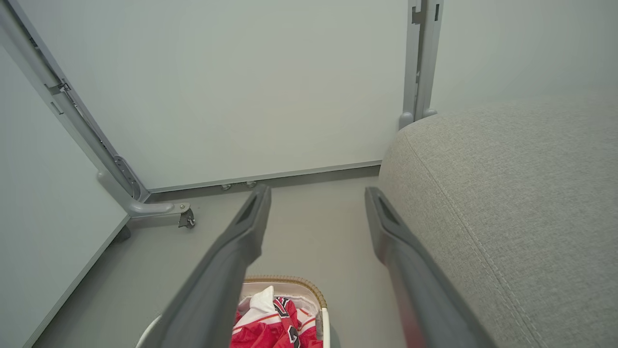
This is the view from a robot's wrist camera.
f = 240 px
Say how much deeper the spot at x=376, y=83 sits than the spot at x=427, y=274. Round it. -> 0.61 m
From where this photo was taken, how far away is the spot at x=142, y=87? Round it. -> 0.70 m
Tell me by how much the spot at x=504, y=69 is farther from the camera than the spot at x=467, y=189. Round it. -> 0.35 m
I'd like the distance from the camera to the spot at x=487, y=305. Round it. -> 0.21 m
what is distance of the spot at x=385, y=297 to the camera
Round it. -> 0.54 m
